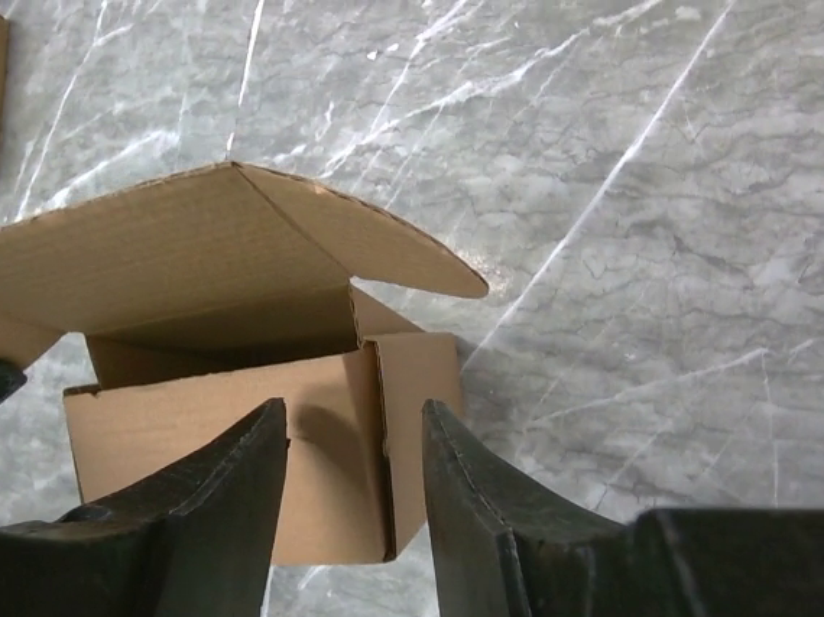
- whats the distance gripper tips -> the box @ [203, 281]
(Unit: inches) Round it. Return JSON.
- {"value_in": 2}
